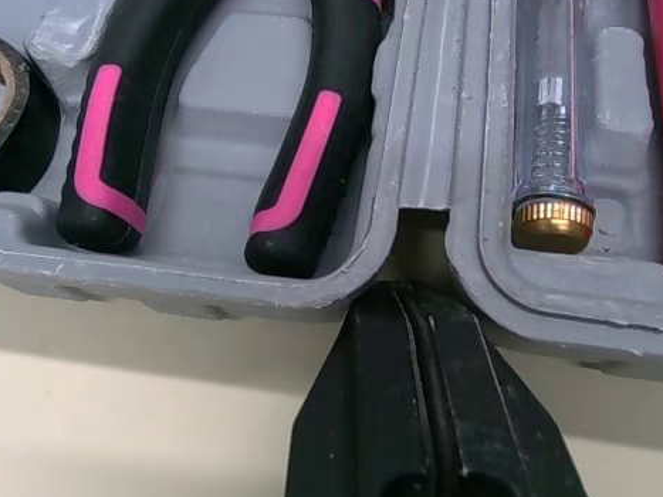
For pixel <311, 453> versus pixel <408, 24>, closer to the camera is pixel <311, 453>.
Pixel <188, 435> sits 9.6 cm from the camera.
Measured from the camera, pixel <311, 104> is 9.4 cm away.
